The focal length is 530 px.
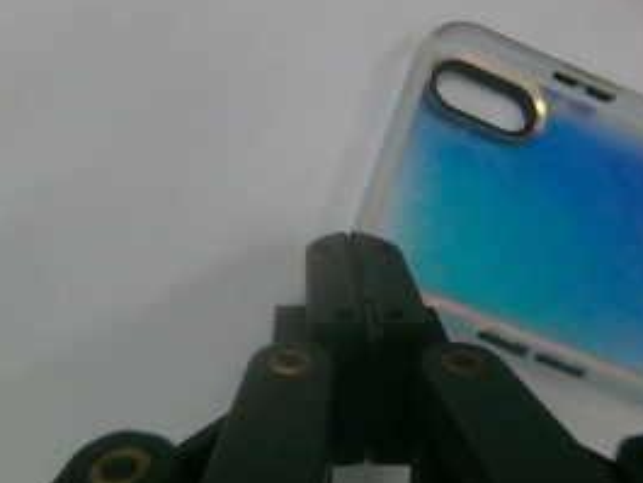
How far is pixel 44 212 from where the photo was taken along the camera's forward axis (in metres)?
0.109

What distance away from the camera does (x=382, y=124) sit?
0.132m

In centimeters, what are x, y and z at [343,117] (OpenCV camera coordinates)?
(0.5, -3.1, 13.1)

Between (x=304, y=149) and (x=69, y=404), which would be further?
(x=304, y=149)

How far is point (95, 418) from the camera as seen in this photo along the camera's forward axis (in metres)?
0.097

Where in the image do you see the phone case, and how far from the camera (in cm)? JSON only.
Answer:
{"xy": [605, 234], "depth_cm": 13.3}

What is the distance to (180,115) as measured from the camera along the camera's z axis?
124 millimetres

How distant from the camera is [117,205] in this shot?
0.113 meters

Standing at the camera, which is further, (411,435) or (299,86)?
(299,86)

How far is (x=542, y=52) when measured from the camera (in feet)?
0.491

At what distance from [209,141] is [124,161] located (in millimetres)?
20

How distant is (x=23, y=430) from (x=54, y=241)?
0.123 ft

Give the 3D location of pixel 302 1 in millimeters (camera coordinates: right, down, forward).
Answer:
(-5, -65, 143)

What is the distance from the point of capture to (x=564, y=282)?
0.115 metres

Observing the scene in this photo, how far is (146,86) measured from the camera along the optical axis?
0.410 ft

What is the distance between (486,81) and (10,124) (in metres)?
0.119

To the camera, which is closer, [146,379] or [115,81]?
[146,379]

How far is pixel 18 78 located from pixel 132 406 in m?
0.081
